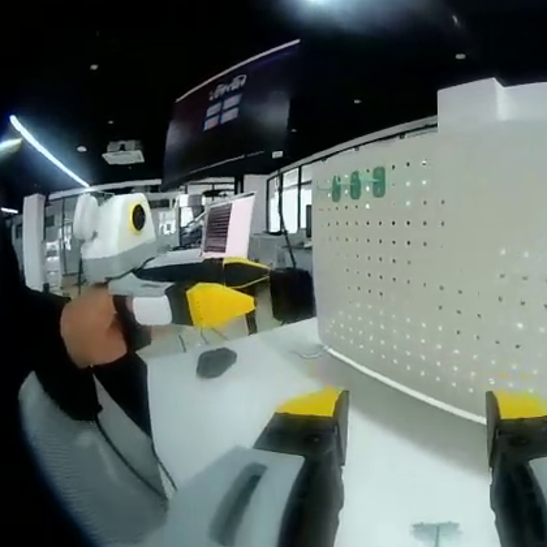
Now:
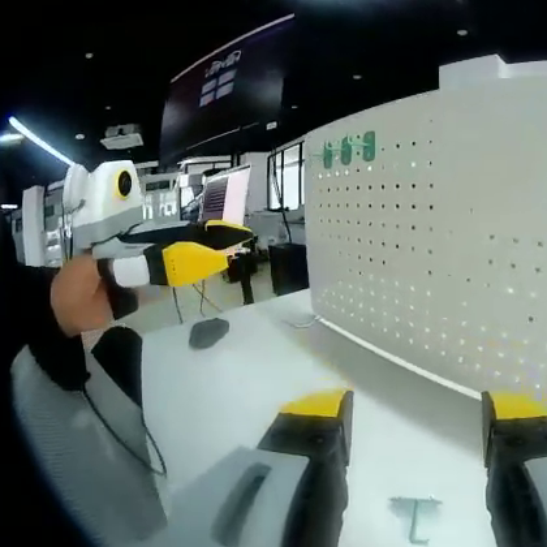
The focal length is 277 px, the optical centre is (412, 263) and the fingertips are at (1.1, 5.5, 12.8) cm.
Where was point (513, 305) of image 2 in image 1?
[523, 339]
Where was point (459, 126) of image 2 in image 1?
[468, 166]
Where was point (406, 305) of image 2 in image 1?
[418, 339]
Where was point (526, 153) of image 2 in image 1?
[533, 192]
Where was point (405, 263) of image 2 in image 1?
[416, 299]
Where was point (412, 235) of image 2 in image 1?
[423, 271]
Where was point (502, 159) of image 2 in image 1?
[510, 199]
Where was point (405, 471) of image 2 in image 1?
[423, 497]
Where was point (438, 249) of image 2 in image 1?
[448, 285]
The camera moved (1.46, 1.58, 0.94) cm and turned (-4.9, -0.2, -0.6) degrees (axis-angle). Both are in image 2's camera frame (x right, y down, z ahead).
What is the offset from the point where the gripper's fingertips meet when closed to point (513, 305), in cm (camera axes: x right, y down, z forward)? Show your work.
Same point in image 1: (523, 339)
Lens distortion: too large to triangulate
Depth ≈ 26.7 cm
Right of the camera ≈ 10.3 cm
Down from the camera ≈ 4.3 cm
From the fingertips = (right, down, depth) - fingertips = (10.3, 4.3, 26.7) - (1.1, 5.5, 12.8) = (9.2, -1.2, 13.9) cm
Would closing now pinch that exact spot? no
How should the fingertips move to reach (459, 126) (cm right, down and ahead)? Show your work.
Same point in image 1: (468, 166)
Lens distortion: noticeable, but triangulation still works here
With the camera's turn undone = (468, 166) rotated by (4.9, 0.2, 0.6) degrees = (472, 139)
Parallax in x = 472 - 459 = 13 px
Pixels from centre = 472 - 412 = 60 px
Depth = (focal length · move right - pixels from centre · move ahead) / parallax = (277 · 1.46 - 60 · 0.94) / 13 = (404.42 - 56.4) / 13 = 348.02 / 13 = 26.8 cm
Right of the camera ≈ 5.0 cm
Down from the camera ≈ -14.6 cm
From the fingertips = (right, down, depth) - fingertips = (5.0, -14.6, 26.8) - (1.1, 5.5, 12.8) = (3.9, -20.1, 14.0) cm
Would closing now pinch that exact spot? no
